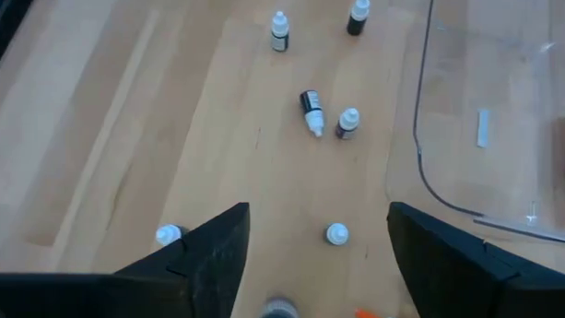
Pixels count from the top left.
Okay, pixel (63, 17) versus pixel (80, 172): which one's closer to the camera?
A. pixel (63, 17)
B. pixel (80, 172)
Answer:
B
What's the camera depth reading for pixel (304, 279)?
A. 488 millimeters
B. 151 millimeters
C. 877 millimeters
D. 272 millimeters
Answer:
D
Is pixel (6, 230) nearer to the camera than pixel (528, 268), or the other way round?
A. pixel (528, 268)
B. pixel (6, 230)
Answer:
A
I need to know: is pixel (288, 276) nearer the camera than pixel (418, 58) is?
A. Yes
B. No
Answer:
A
